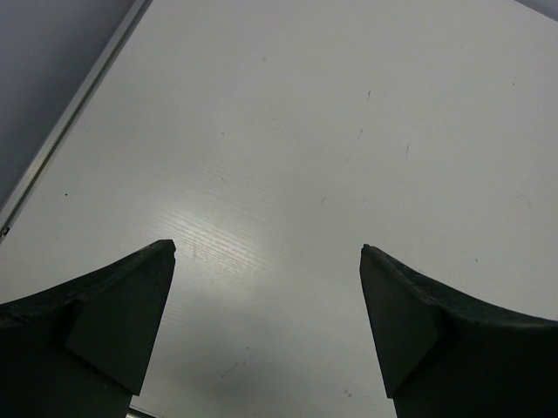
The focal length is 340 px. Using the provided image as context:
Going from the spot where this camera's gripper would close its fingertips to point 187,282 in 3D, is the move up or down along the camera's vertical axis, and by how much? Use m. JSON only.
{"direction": "down", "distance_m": 0.057}

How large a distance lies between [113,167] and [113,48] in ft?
0.517

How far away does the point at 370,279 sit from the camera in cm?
13.0

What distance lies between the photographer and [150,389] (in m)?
0.333

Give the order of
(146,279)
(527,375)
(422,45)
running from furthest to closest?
(422,45), (146,279), (527,375)

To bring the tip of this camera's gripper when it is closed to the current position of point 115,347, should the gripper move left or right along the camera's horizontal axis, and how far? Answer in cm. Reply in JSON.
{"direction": "left", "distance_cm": 4.1}

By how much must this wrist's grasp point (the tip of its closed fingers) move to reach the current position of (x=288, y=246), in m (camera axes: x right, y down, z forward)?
(0.016, 0.021, 0.234)

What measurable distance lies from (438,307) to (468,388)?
0.017 meters

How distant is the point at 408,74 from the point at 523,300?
322mm

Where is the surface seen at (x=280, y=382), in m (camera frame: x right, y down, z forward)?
(0.001, 0.177, 0.353)

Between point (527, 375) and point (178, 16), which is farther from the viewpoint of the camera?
point (178, 16)

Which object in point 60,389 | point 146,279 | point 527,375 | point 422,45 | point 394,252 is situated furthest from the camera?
point 422,45

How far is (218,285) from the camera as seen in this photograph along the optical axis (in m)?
0.363

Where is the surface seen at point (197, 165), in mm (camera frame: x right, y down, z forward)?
(-92, -53, 386)

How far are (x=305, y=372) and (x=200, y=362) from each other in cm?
10.9

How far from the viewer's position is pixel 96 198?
0.362 metres

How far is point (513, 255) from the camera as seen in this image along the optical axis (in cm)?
42.6

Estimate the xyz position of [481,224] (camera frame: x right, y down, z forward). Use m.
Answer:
(0.255, 0.015, 0.428)

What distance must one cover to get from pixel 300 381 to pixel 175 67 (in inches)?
15.08

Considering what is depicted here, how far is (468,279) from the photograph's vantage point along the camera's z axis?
41.0cm

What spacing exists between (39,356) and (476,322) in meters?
0.085

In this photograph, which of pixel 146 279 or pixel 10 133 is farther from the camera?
pixel 10 133

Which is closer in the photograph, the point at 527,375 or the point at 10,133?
the point at 527,375

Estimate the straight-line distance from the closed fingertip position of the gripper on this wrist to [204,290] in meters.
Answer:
0.232

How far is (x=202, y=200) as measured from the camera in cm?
37.9

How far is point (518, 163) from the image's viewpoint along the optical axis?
17.96 inches

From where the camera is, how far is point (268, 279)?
0.372 meters
